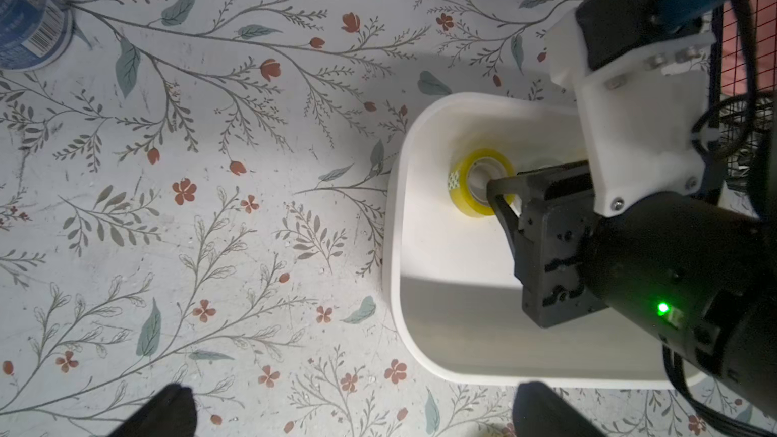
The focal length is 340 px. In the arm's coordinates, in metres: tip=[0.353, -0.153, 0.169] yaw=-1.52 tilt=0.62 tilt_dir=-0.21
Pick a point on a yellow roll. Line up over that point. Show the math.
Yellow roll: at (483, 165)
Going straight down, the gripper lands at: (311, 309)
Gap right in the image ≈ 0.129 m
Gap up in the image ≈ 0.102 m
Image right, in the arm's axes = (cos(yaw), sin(yaw)) = (cos(-1.52), sin(-1.52)) = (0.051, -0.999)
Image up, in the arm's axes = (-sin(yaw), cos(yaw)) = (0.999, 0.051)
Move = gap right * image right + gap up * image up = 0.129 * (0.051, -0.999) + 0.102 * (0.999, 0.051) = (0.108, -0.124) m
Target = tip + move = (0.353, -0.153) + (0.108, -0.124) = (0.461, -0.277) m
Length of the move = sqrt(0.108^2 + (-0.124)^2) = 0.164 m
Lined up already (within 0.02 m)? 0.164 >= 0.02, so no
